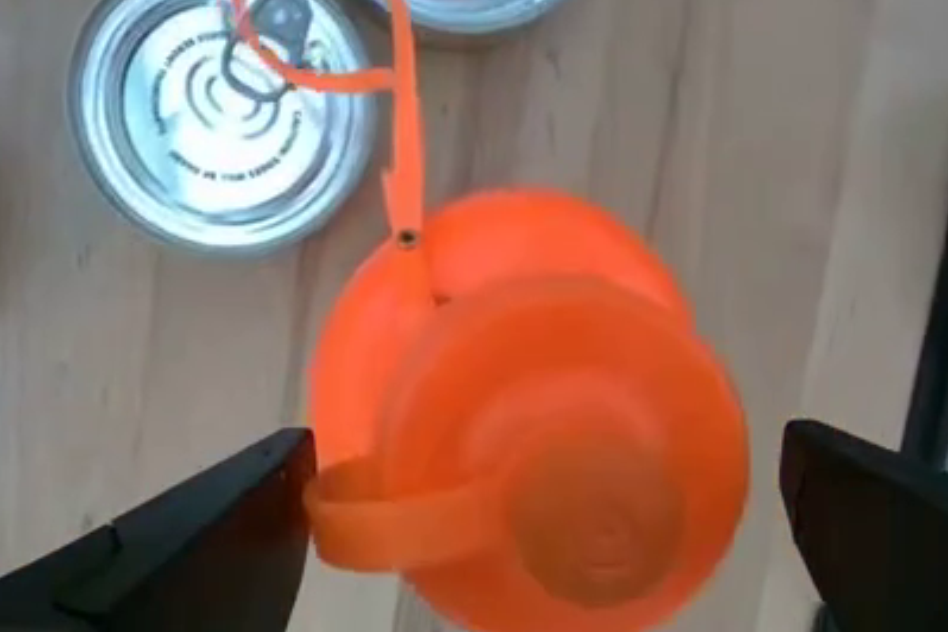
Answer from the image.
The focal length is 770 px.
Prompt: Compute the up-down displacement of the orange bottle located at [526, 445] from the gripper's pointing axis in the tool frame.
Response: 13 mm up

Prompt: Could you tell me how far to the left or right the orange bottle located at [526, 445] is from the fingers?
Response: 4 mm to the left

